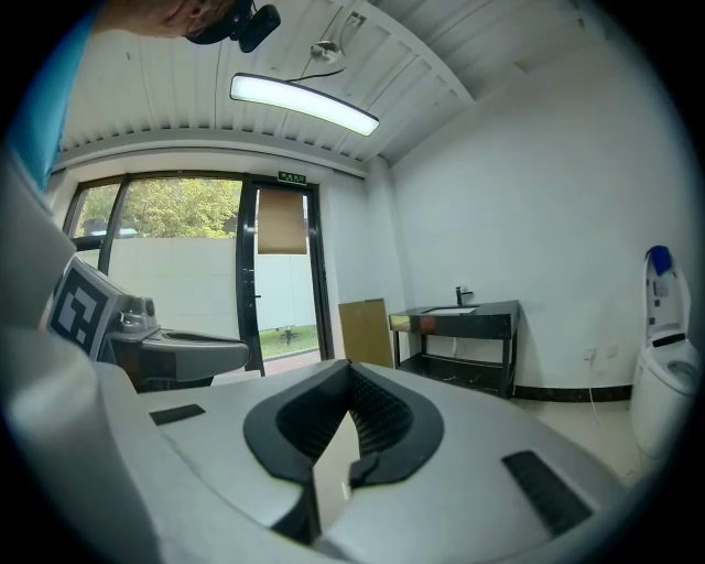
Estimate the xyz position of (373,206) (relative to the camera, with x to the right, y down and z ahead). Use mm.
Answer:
(316, -922, 2125)

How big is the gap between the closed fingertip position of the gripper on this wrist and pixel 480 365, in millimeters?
1632

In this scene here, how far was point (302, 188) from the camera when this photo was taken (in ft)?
6.87

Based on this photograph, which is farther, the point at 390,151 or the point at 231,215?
the point at 390,151

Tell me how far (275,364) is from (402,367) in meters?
1.33

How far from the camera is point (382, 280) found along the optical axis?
6.690ft

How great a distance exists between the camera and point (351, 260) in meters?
1.92

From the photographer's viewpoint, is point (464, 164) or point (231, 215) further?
point (231, 215)

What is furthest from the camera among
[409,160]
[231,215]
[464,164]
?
[409,160]

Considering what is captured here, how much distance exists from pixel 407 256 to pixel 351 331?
1.07 metres

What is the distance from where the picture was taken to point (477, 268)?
127.2cm

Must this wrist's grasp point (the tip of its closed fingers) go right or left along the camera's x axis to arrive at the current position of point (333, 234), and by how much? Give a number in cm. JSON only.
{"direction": "left", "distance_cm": 18.7}

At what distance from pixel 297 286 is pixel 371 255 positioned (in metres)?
0.99

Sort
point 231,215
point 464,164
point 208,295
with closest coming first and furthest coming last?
1. point 464,164
2. point 208,295
3. point 231,215

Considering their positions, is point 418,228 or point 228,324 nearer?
point 228,324

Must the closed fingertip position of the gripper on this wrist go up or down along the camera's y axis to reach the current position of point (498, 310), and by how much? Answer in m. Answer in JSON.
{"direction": "down", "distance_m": 0.170}

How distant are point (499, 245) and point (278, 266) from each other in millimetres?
2168

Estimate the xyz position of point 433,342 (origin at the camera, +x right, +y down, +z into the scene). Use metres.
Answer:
(0.916, 0.735, 1.657)

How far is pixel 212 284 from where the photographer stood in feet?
4.66

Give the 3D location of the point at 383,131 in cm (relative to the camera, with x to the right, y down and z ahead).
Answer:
(40.6, -174.1, 162.8)

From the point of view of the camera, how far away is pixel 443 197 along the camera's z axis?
148.9 centimetres

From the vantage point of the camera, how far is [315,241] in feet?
6.77

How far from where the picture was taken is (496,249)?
3.677 ft

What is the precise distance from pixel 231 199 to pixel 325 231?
119.6 centimetres

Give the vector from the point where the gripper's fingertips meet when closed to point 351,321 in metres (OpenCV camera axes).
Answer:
(0.024, 0.435, 1.639)

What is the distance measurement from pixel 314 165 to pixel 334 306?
1.76m

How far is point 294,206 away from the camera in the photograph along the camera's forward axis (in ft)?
6.58
